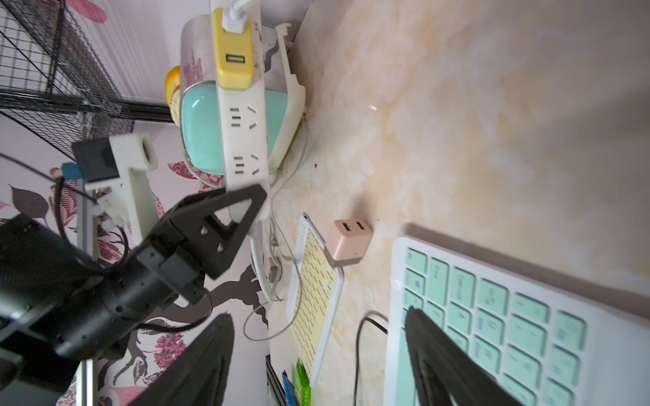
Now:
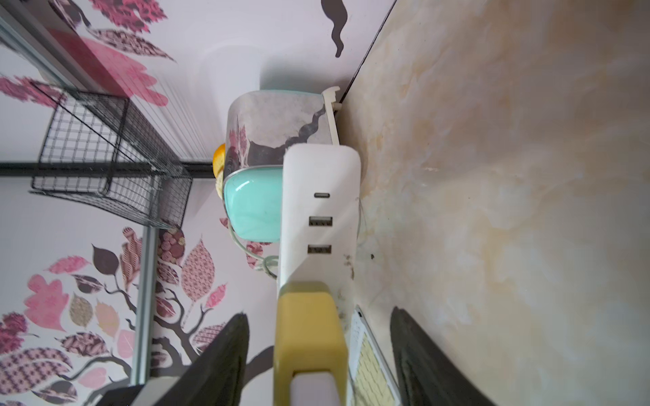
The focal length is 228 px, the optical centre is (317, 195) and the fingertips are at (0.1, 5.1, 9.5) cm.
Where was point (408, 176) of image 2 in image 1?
[341, 88]
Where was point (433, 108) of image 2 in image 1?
[358, 30]
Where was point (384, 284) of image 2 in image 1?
[324, 182]
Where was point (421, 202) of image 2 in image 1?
[349, 105]
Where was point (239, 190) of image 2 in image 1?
[196, 106]
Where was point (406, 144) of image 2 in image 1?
[341, 63]
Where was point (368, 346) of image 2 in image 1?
[311, 236]
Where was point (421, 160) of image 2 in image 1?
[350, 72]
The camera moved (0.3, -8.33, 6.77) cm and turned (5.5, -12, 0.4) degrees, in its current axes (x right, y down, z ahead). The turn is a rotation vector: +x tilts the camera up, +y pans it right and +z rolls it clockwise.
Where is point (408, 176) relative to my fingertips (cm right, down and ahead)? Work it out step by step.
Match in image 1: (341, 88)
Lens distortion: small, but non-square pixels can throw off triangulation
Depth by eye ≈ 22.4 cm
Right of the camera ≈ 9.0 cm
Down from the camera ≈ -1.7 cm
From the fingertips = (right, down, depth) - fingertips = (9.0, -1.7, 22.4) - (0.1, 5.1, 9.5) = (8.9, -6.8, 12.9) cm
Is that point where the fingertips would close? no
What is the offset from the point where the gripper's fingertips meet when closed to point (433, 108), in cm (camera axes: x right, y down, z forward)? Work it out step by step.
Match in image 1: (358, 30)
Lens distortion: small, but non-square pixels can throw off triangulation
Depth by eye ≈ 19.3 cm
Right of the camera ≈ 9.9 cm
Down from the camera ≈ -6.9 cm
From the fingertips = (right, down, depth) - fingertips = (9.9, -6.9, 19.3) - (0.1, 5.1, 9.5) = (9.8, -12.0, 9.8) cm
Is that point where the fingertips would close? no
